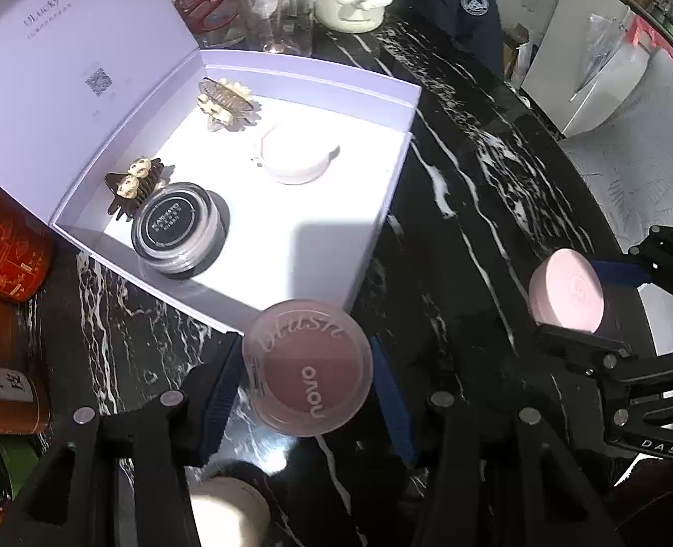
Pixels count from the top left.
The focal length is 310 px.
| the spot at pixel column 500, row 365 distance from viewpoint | 7.9 inches |
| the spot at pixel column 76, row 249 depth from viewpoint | 8.4 inches |
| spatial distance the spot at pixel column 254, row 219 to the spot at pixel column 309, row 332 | 5.3 inches |
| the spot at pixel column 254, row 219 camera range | 8.9 inches |
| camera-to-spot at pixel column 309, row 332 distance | 4.7 inches |
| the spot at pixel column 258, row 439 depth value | 7.0 inches |
